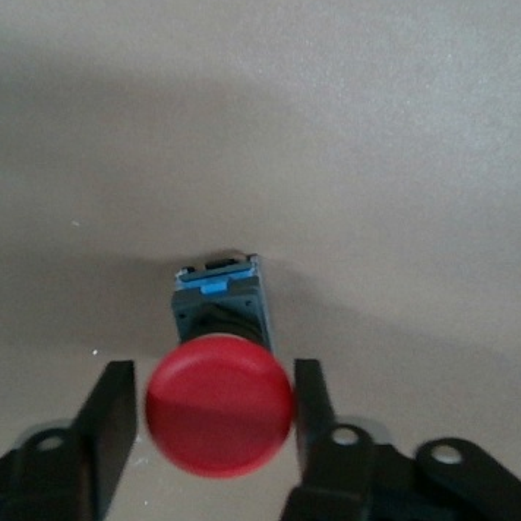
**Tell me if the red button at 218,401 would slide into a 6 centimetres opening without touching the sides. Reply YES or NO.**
YES

